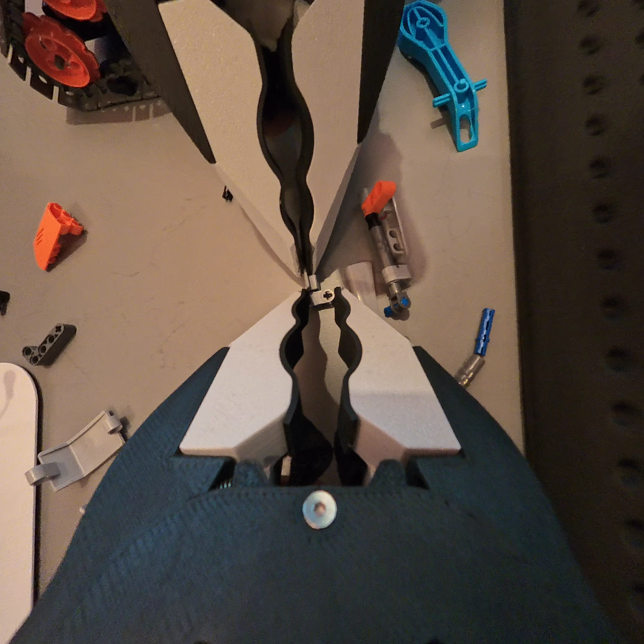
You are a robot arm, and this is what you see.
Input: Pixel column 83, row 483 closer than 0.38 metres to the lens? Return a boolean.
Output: true
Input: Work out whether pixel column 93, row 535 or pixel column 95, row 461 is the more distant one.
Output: pixel column 95, row 461
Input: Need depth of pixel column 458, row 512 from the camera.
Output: roughly 0.05 metres
